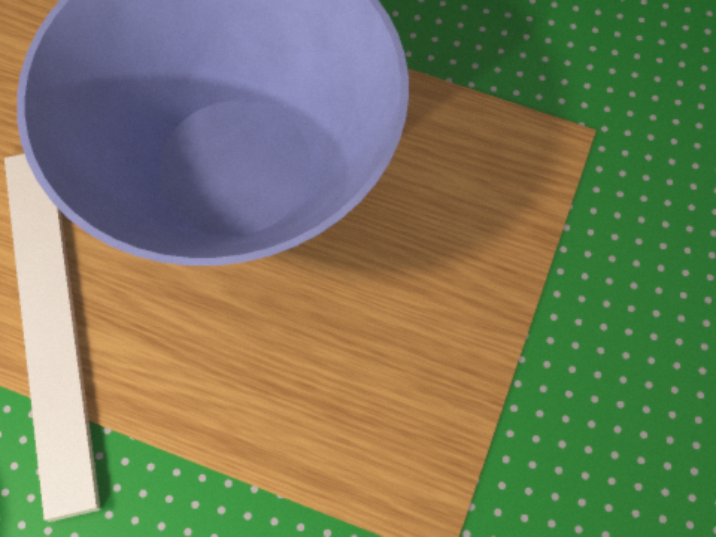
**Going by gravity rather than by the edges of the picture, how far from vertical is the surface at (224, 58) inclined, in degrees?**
30°

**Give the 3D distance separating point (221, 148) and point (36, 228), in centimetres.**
13 cm

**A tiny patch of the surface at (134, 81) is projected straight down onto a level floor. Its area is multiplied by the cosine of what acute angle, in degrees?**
60°

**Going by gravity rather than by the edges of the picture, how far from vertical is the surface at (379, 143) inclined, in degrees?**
30°

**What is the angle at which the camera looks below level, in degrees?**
68°

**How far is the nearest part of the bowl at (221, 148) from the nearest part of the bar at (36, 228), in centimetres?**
5 cm

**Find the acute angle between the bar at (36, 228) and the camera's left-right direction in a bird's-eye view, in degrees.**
77°

